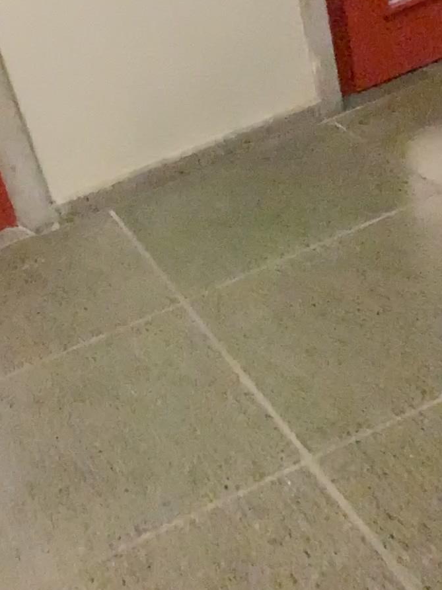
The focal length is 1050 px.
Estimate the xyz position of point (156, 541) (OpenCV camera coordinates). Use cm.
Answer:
(-11, 44, 186)

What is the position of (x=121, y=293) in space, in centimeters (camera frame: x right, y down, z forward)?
(-25, 0, 261)

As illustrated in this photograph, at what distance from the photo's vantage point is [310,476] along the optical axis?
75.3 inches

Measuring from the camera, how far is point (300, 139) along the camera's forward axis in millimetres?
3073

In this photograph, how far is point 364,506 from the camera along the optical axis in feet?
5.98

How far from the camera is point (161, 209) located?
2928 mm

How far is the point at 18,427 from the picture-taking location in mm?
2241

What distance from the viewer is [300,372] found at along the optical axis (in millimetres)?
2182

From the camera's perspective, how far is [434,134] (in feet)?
9.60

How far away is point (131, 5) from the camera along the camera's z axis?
9.35 feet

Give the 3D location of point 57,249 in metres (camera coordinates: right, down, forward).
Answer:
(-0.45, -0.13, 2.88)

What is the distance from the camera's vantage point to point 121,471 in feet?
6.71
